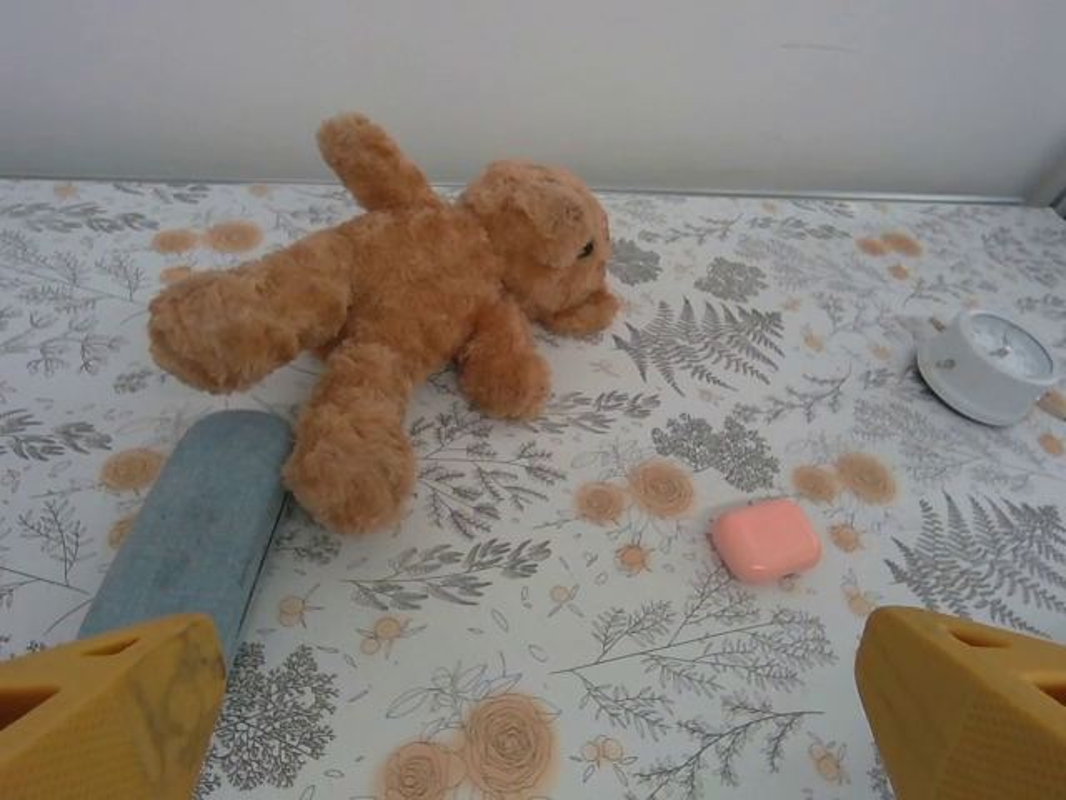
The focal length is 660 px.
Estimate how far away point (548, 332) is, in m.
0.48
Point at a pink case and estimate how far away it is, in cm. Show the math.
Location: (767, 539)
Opposite edges: (716, 553), (813, 529)
Size in pixels = sqrt((813 - 716)^2 + (553 - 529)^2) = 100 px
Actual size ≈ 5.9 cm
Depth = focal length * actual size / size in pixels = 660 * 5.9 / 100 = 38.9 cm
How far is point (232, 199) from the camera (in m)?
0.52
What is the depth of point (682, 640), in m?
0.34
